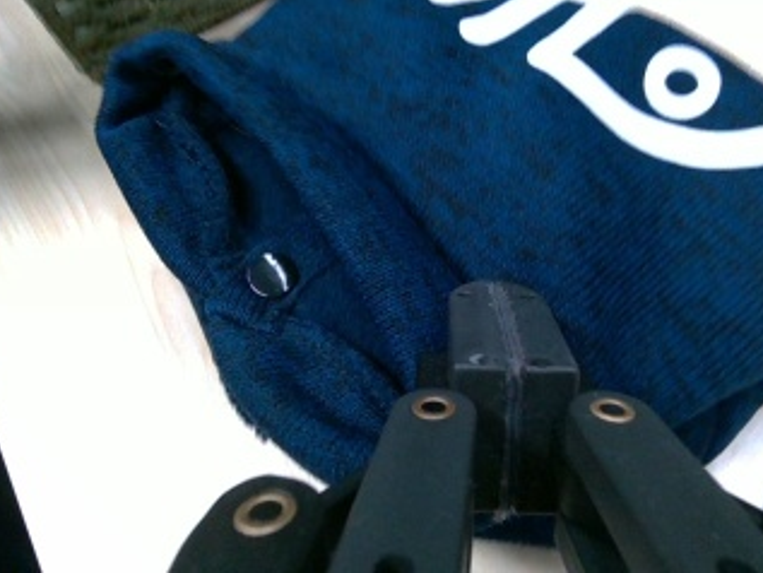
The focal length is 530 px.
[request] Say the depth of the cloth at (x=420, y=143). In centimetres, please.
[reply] roughly 16 cm
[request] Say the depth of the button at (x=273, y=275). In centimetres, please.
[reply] roughly 15 cm
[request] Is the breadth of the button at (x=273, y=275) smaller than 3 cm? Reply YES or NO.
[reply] YES
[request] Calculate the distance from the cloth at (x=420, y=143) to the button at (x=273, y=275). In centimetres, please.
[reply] roughly 6 cm
